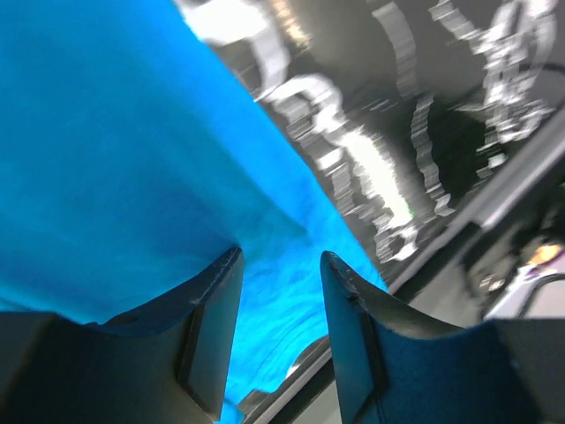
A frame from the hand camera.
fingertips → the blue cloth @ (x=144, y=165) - 6.7 centimetres.
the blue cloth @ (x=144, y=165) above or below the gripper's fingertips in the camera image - Above.
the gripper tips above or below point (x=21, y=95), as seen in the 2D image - Below.
